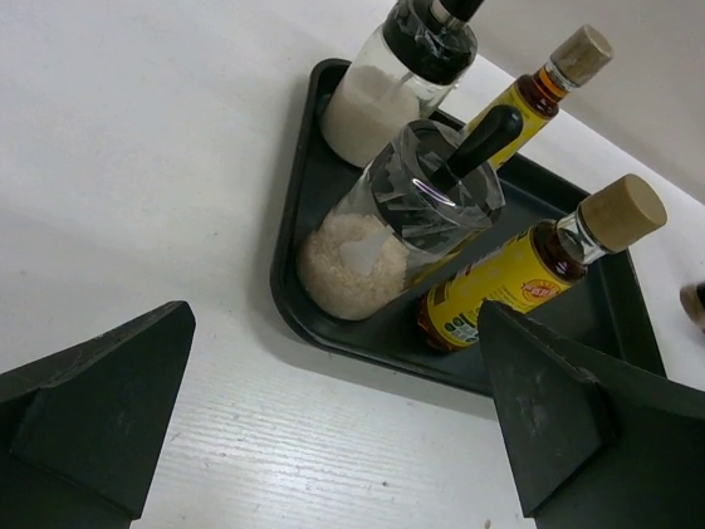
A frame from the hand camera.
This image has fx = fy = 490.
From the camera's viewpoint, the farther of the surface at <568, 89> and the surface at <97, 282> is the surface at <568, 89>.
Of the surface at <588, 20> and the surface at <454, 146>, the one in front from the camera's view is the surface at <454, 146>.
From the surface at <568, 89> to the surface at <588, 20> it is 30.1 centimeters.
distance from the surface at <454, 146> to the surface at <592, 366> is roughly 16.3 centimeters
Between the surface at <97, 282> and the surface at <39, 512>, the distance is 16.9 centimeters.
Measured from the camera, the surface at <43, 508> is 8.1 centimeters away.
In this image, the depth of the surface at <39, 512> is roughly 8.0 centimeters.
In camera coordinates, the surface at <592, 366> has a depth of 9.1 centimeters.
